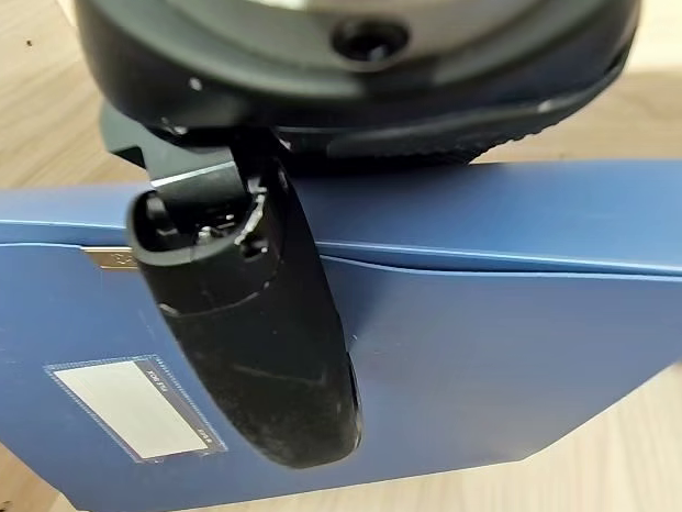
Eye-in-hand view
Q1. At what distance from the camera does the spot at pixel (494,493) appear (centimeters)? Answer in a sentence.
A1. Along the camera's viewing axis, the spot at pixel (494,493) is 21.3 centimeters out.

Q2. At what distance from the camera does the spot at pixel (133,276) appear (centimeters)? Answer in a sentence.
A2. Along the camera's viewing axis, the spot at pixel (133,276) is 9.6 centimeters out.

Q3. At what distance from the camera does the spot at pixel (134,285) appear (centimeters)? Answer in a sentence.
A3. Along the camera's viewing axis, the spot at pixel (134,285) is 9.9 centimeters out.

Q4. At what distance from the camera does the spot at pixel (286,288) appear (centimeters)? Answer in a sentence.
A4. Along the camera's viewing axis, the spot at pixel (286,288) is 6.4 centimeters out.

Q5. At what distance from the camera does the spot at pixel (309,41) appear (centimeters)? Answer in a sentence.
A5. Along the camera's viewing axis, the spot at pixel (309,41) is 4.5 centimeters out.

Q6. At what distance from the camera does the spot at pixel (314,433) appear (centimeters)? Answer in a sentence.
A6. Along the camera's viewing axis, the spot at pixel (314,433) is 8.6 centimeters out.

